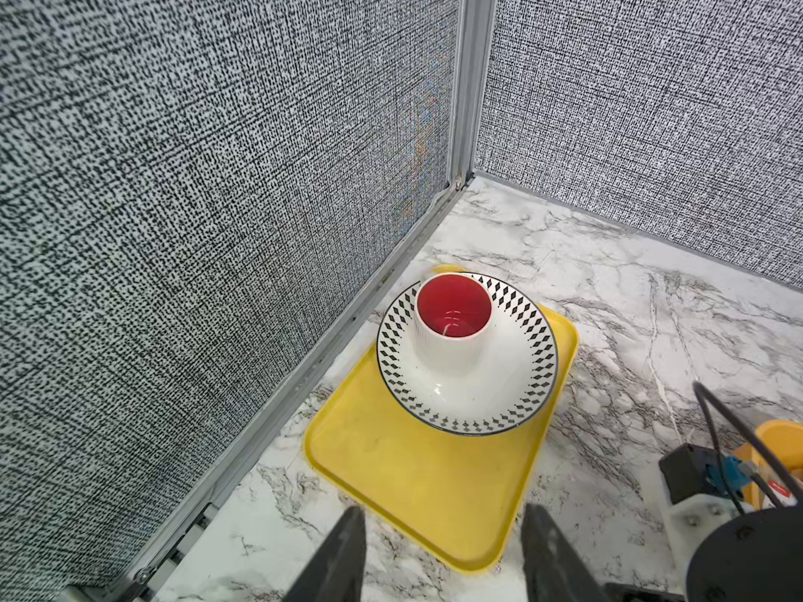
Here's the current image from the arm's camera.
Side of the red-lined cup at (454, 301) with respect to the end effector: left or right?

Looks like right.

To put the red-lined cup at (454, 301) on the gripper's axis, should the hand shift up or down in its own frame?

You'd move down.

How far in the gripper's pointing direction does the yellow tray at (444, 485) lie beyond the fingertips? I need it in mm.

Still 181 mm.

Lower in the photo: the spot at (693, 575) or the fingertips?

The spot at (693, 575) is lower in the photo.

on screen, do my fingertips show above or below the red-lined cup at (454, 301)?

In the frame, the fingertips are below the red-lined cup at (454, 301).

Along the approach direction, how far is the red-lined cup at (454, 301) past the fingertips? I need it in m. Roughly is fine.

Approximately 0.31 m.

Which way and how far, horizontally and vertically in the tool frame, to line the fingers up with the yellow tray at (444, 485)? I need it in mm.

Move 5 mm to the right and 205 mm down.

